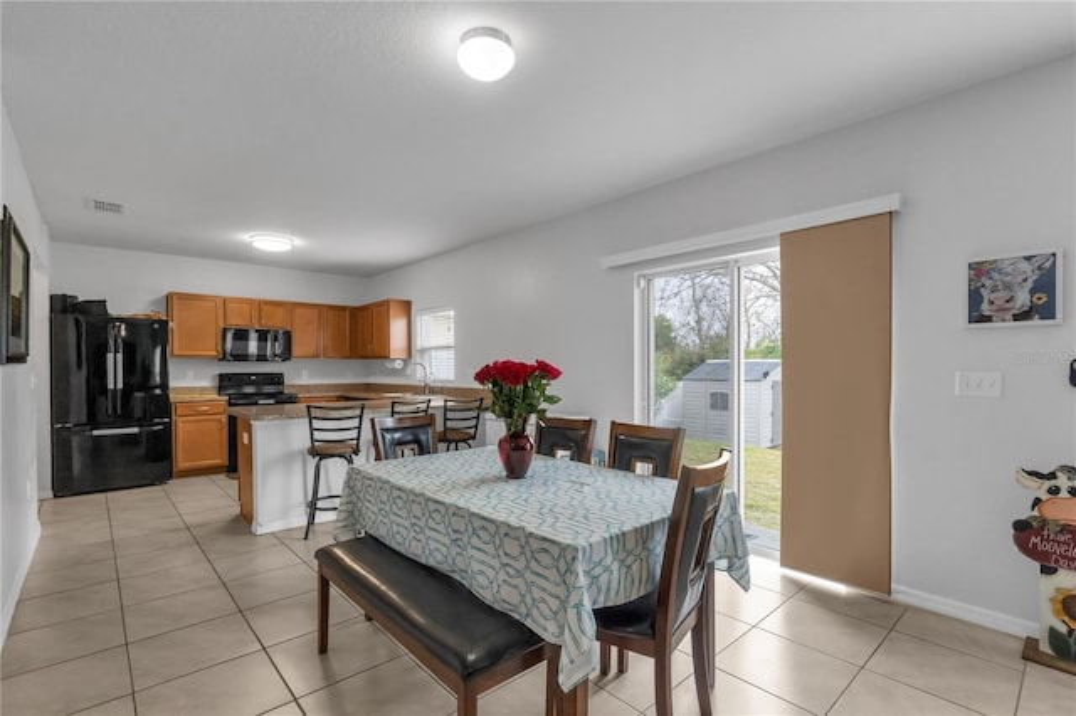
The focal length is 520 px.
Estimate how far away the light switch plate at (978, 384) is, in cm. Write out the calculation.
Edge pixels: (954, 384), (1003, 384)
Physical size ≈ 23.0 cm
Size in pixels = 1003 - 954 = 49 px
Depth = focal length × physical size / size in pixels = 520 × 23.0 / 49 = 244.1 cm
